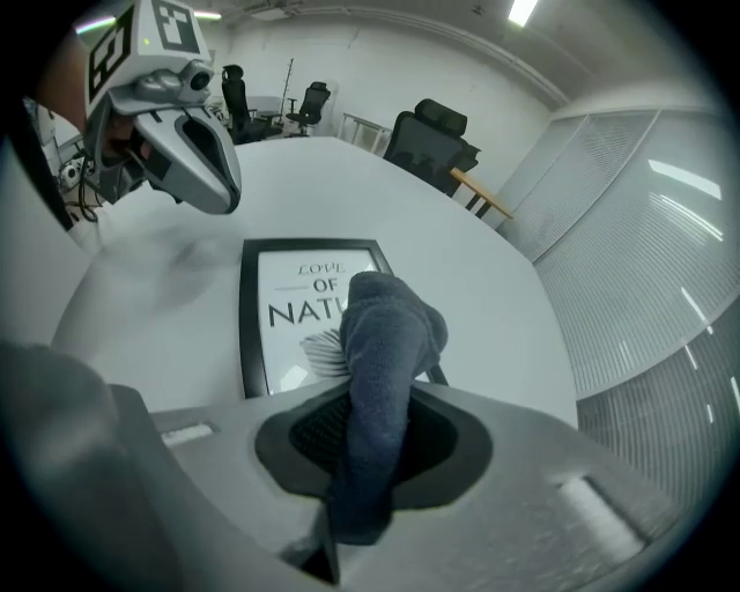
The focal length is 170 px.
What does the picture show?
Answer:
A fisheye view from a gripper holding a piece of fabric over a framed print on a white table, with another gripper and office chairs beyond.
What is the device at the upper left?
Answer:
It is a grey and white gripper with black-and-white square markers on it.
Give me the range from the camera to the dark blue cloth at (382, 382).
Answer:
I'd estimate 8 centimetres.
What's the camera's distance to the point at (235, 392)?
Answer:
Around 9 centimetres.
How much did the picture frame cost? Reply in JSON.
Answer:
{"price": null, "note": "The photo doesn't show what the frame cost."}
